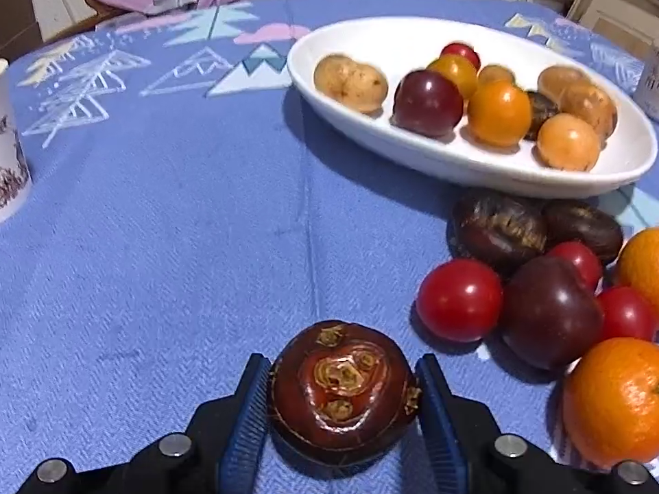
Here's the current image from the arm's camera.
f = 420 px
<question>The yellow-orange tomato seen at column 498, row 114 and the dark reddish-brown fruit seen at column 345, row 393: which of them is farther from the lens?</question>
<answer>the yellow-orange tomato</answer>
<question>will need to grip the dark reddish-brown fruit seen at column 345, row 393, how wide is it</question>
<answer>approximately 3.8 cm</answer>
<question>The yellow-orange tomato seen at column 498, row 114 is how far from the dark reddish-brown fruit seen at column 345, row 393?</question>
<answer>approximately 17.8 cm</answer>
